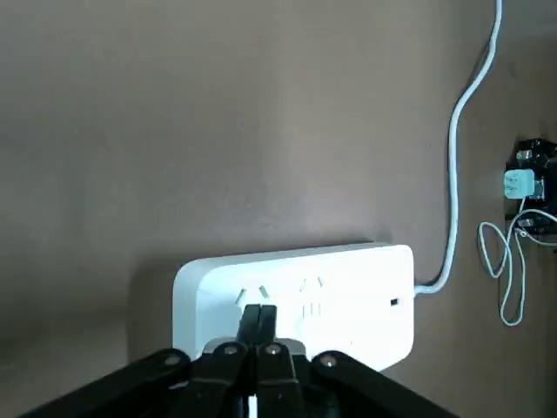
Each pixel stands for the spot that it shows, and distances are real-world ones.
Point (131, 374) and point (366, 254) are 160 millimetres apart.
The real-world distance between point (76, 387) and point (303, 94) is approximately 202 millimetres.
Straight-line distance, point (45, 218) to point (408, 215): 277 millimetres.
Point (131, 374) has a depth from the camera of 96 millimetres.
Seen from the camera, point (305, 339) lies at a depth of 184 millimetres.
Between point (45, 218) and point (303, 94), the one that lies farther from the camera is point (303, 94).
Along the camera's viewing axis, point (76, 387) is 139 millimetres out.
